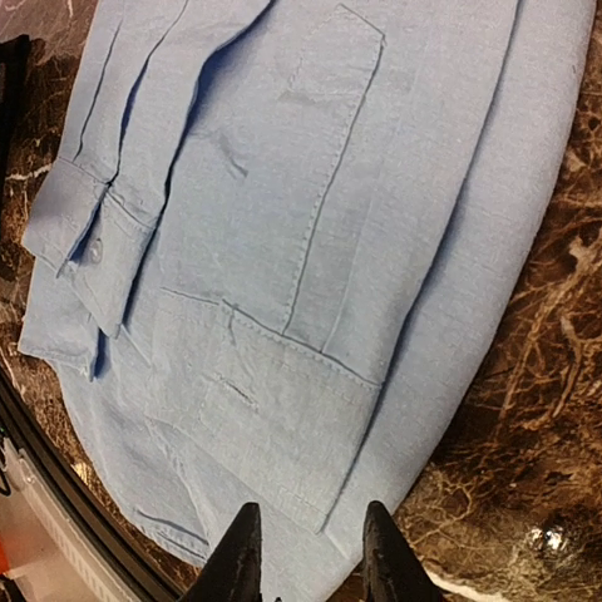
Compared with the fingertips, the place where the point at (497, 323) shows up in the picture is higher.
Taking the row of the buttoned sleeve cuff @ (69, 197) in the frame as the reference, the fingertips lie below it.
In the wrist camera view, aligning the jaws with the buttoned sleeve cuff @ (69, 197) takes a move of 12.9 cm to the left and 5.1 cm up.
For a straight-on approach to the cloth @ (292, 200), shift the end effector 0.6 cm to the left and 6.1 cm up.
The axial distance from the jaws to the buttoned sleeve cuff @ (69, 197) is 14.1 cm.
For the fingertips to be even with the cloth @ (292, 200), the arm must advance 6.2 cm.
